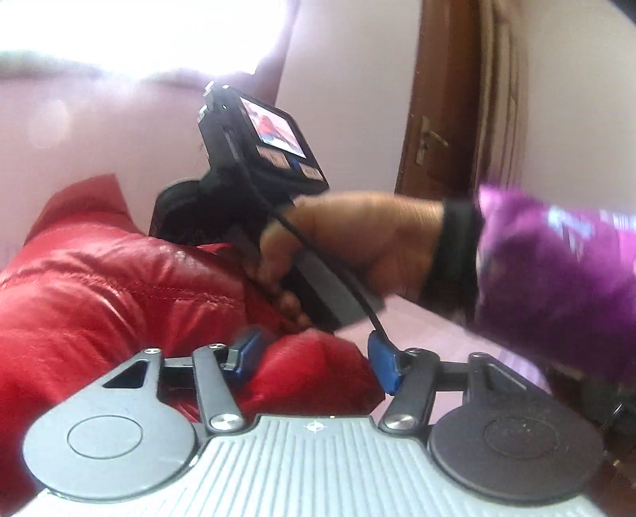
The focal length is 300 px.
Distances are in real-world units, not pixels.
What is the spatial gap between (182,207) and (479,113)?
1373mm

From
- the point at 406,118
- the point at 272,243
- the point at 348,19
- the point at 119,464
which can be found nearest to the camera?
the point at 119,464

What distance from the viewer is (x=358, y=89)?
707 millimetres

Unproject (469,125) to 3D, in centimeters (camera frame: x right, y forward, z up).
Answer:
(69.1, 104.1, 61.7)

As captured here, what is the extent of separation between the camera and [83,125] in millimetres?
367

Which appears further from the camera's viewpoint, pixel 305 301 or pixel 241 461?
pixel 305 301

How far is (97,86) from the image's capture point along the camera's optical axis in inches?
13.65

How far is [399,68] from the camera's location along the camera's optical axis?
29.84 inches

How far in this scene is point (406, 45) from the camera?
0.741 m

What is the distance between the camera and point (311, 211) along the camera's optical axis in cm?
16.6

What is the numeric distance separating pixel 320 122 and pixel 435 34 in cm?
72.5

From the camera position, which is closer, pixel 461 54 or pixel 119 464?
pixel 119 464

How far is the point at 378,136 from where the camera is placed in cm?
79.7

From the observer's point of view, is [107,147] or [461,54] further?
[461,54]

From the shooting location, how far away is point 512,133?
104.9 centimetres

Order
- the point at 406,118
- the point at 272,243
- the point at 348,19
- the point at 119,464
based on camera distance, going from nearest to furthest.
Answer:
the point at 119,464
the point at 272,243
the point at 348,19
the point at 406,118

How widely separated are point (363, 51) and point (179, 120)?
0.562m

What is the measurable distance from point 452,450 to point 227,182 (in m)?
0.166

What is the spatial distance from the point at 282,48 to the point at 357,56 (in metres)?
0.239

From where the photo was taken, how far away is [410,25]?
0.721 m

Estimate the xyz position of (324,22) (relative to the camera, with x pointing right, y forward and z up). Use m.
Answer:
(0.032, 0.582, 0.652)

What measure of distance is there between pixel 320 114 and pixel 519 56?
141.7cm

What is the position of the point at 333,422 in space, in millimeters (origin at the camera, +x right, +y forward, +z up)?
(5, 61, -36)
